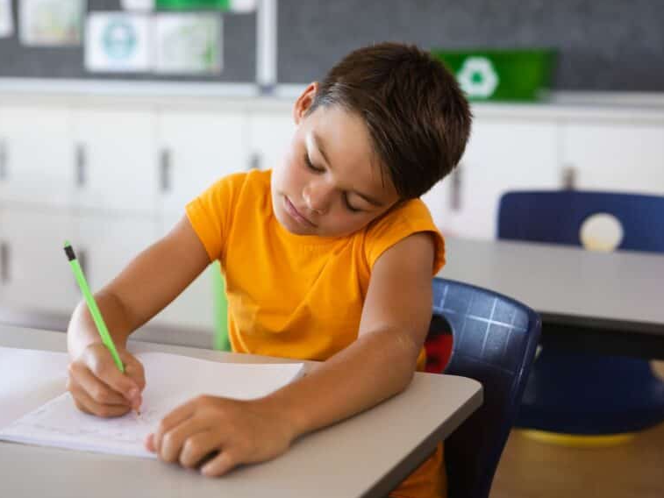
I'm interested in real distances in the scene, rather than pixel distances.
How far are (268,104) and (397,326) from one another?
2380mm

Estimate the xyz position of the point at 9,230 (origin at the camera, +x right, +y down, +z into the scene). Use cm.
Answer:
(-114, -7, 393)

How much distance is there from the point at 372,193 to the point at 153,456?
44 cm

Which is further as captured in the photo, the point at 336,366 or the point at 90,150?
the point at 90,150

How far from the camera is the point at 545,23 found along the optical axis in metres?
3.47

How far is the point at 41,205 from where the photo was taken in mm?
3874

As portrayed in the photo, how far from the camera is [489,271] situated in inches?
77.9

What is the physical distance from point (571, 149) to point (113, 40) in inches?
67.8

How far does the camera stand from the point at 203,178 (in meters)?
3.65

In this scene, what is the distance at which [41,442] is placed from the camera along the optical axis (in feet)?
3.22

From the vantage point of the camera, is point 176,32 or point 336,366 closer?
point 336,366

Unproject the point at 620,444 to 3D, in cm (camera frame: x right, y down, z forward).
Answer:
(77, 52, 302)

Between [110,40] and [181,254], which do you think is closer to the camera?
[181,254]

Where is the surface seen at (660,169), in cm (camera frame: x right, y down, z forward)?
(92, -22, 316)

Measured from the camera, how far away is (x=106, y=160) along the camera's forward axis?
377cm

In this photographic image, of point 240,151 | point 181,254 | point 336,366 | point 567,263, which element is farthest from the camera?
point 240,151

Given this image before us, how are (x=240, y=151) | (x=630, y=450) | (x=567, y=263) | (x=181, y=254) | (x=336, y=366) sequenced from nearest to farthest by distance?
1. (x=336, y=366)
2. (x=181, y=254)
3. (x=567, y=263)
4. (x=630, y=450)
5. (x=240, y=151)

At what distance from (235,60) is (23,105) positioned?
75 cm

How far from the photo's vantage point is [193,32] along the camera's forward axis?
12.8ft

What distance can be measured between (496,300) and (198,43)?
107 inches

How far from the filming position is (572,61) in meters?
3.46

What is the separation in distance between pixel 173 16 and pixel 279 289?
8.84ft

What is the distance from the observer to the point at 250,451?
929 mm
